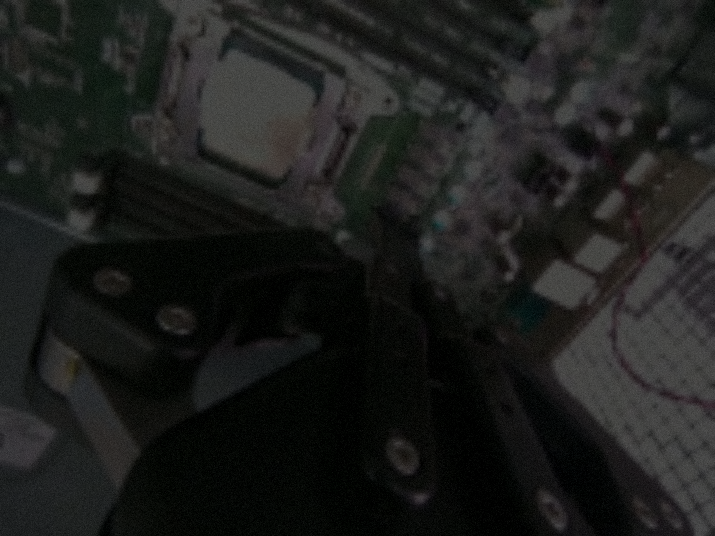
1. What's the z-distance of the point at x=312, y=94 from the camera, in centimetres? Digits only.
17.7
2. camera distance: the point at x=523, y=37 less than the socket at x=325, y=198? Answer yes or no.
Yes
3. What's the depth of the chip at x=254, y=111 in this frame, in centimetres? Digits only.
18.2
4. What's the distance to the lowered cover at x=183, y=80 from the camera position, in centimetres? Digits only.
17.9
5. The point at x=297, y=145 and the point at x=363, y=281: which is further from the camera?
point at x=297, y=145
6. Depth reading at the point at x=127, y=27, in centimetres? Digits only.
17.5
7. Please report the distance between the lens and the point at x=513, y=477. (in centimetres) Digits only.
6.7
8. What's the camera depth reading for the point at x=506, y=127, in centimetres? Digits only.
18.7
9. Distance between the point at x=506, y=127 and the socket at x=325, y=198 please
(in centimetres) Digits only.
8.4
